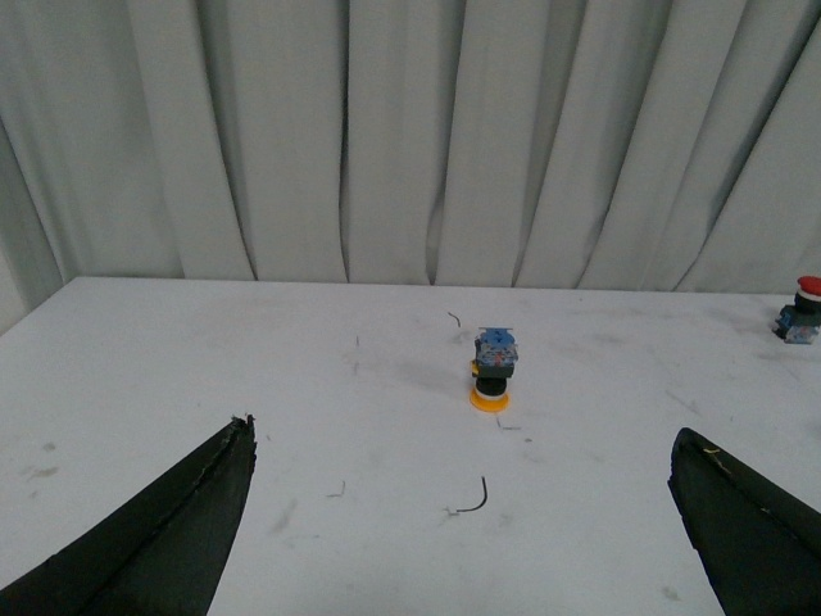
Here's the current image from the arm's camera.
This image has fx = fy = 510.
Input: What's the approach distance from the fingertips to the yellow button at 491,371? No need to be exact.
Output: approximately 0.30 m
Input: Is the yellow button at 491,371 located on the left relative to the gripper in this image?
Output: no
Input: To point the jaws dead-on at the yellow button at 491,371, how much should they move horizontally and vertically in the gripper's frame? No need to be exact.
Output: 0.07 m to the right; 0.21 m down
